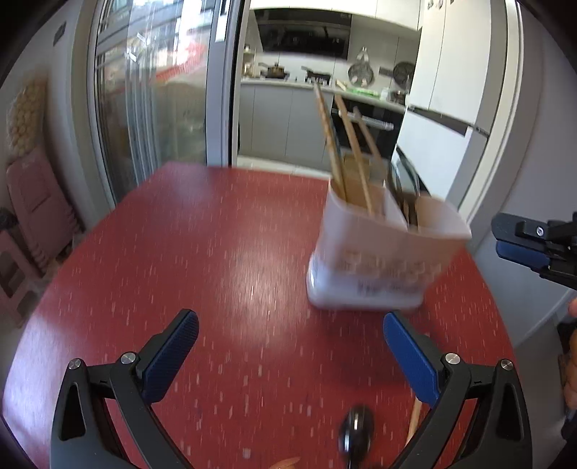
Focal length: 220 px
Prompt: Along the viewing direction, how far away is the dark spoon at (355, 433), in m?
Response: About 0.141 m.

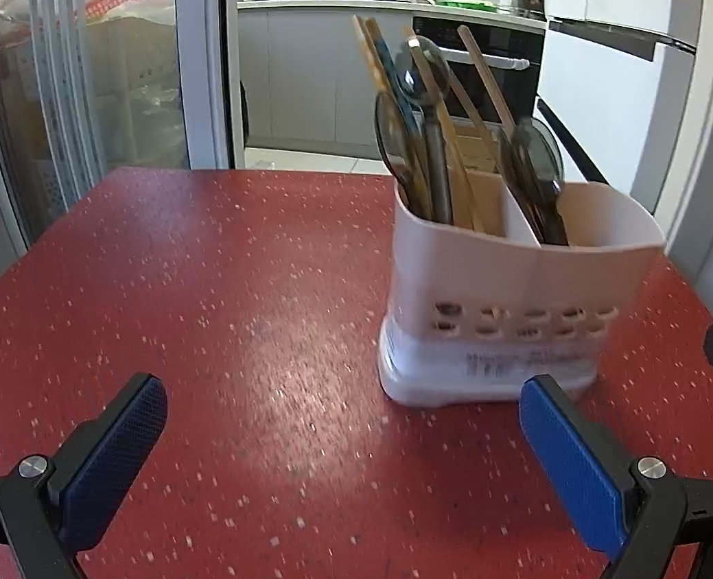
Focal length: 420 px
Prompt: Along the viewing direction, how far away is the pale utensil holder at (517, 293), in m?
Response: About 0.203 m.

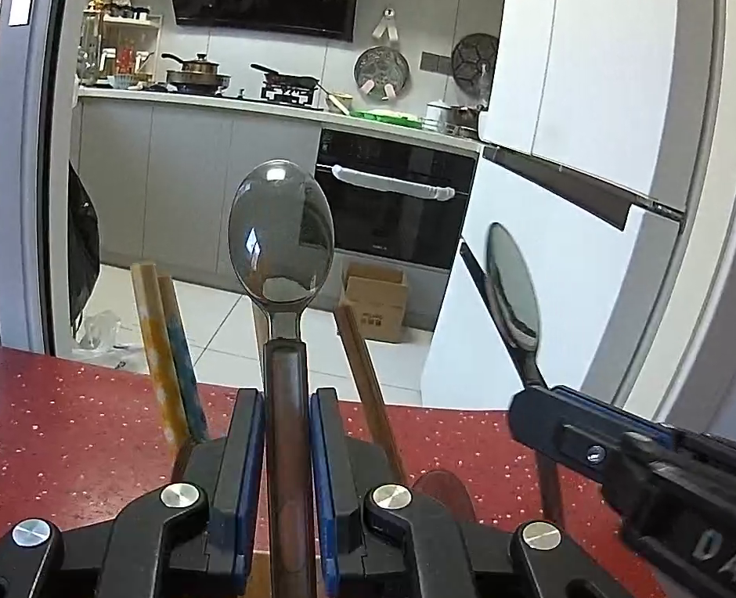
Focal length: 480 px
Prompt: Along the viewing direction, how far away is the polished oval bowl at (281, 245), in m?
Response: About 0.134 m.

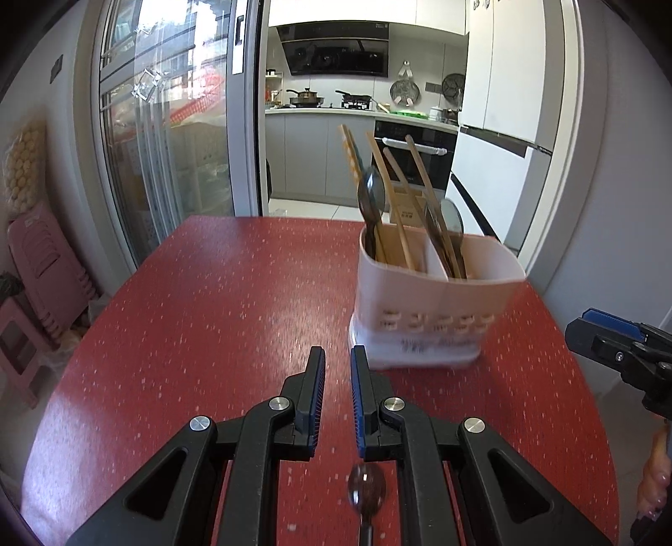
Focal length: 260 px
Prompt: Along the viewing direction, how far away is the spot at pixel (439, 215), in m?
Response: About 0.223 m.

